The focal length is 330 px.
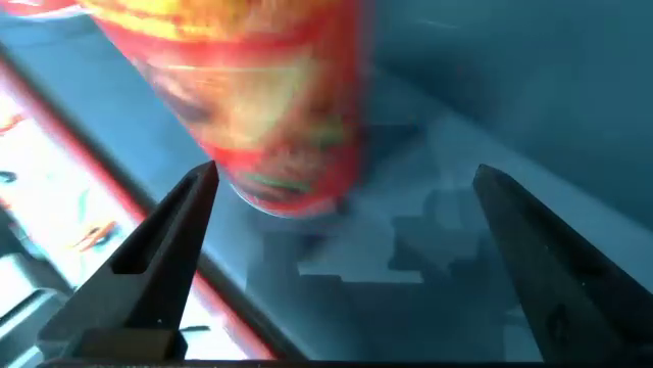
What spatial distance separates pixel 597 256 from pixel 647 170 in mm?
117

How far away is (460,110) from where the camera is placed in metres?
0.177

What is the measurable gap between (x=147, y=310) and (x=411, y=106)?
0.513ft

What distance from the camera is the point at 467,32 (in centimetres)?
19.3

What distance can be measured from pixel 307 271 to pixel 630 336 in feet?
0.390

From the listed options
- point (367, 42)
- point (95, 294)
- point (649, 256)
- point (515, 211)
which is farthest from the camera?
point (367, 42)

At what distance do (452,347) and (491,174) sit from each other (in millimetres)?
80

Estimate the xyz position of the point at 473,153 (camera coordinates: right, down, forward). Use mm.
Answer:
(76, -15, 169)

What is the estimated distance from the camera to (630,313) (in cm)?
6.7

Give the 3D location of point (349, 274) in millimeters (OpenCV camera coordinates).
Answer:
(11, 43, 158)

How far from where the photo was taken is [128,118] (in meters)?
0.193

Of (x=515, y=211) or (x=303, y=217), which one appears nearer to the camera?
(x=515, y=211)

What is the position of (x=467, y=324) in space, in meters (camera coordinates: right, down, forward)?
(0.062, 0.061, 0.144)

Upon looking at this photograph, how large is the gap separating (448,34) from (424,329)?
0.162 metres

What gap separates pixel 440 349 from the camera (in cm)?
14.2

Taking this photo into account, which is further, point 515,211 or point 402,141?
point 402,141

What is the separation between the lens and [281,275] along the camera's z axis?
0.162 m

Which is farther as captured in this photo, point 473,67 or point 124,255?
point 473,67

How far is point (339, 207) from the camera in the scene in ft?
0.553

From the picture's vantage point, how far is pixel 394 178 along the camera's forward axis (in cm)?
17.0

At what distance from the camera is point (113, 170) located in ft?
0.601

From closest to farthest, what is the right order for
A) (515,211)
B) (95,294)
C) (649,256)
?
(95,294) → (515,211) → (649,256)

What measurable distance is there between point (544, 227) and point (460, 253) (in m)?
0.069
